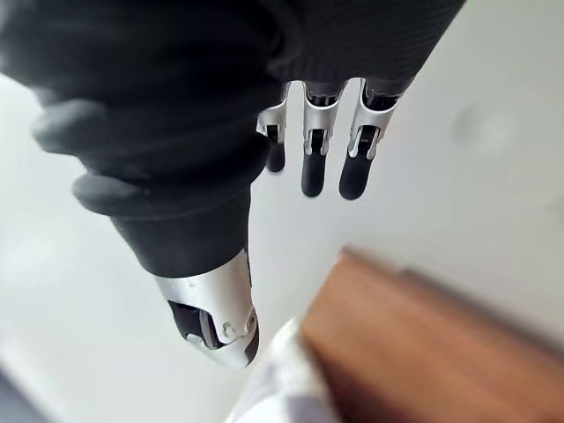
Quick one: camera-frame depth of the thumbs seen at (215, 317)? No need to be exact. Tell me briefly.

Somewhere near 82 mm.

